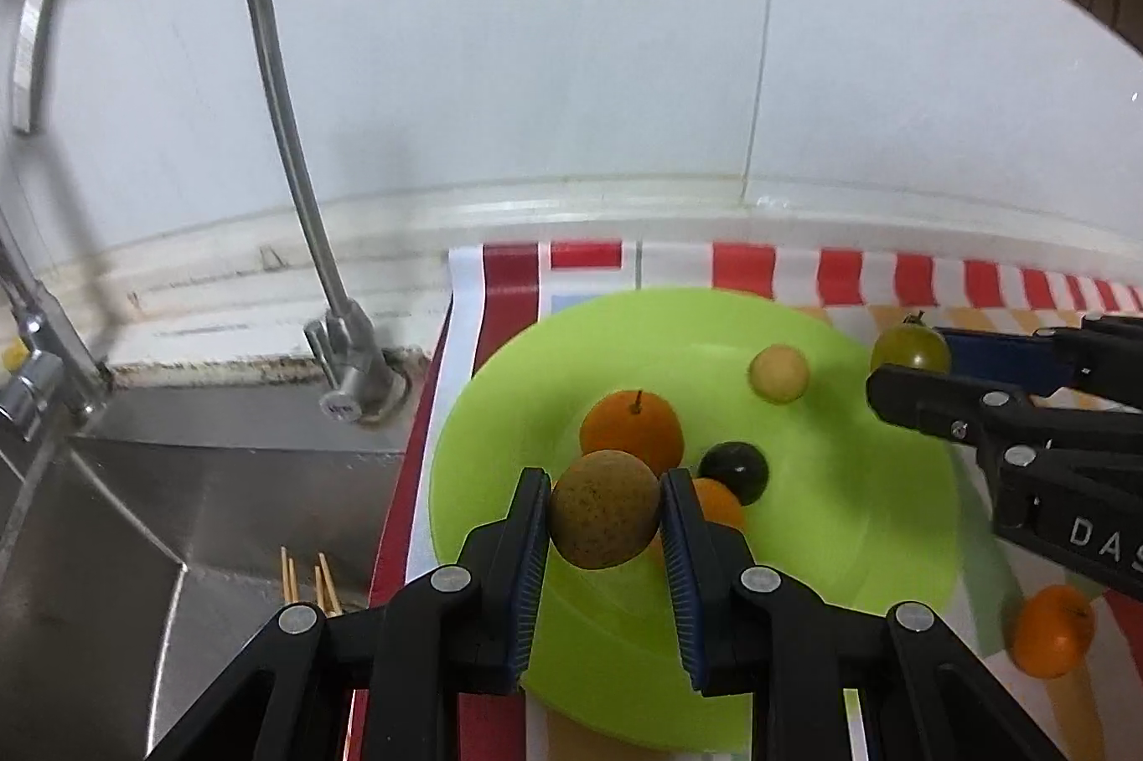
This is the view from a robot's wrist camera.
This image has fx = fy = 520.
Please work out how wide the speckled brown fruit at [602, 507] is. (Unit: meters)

Approx. 0.024 meters

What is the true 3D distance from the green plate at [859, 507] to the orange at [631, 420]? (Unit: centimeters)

Approx. 10.6 centimeters

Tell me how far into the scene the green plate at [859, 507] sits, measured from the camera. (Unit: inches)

Approx. 7.5 inches

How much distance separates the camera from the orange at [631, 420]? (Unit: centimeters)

Approx. 18.5 centimeters

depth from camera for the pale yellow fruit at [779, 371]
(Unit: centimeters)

Approx. 22.4 centimeters

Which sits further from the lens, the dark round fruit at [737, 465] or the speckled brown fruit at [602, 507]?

The dark round fruit

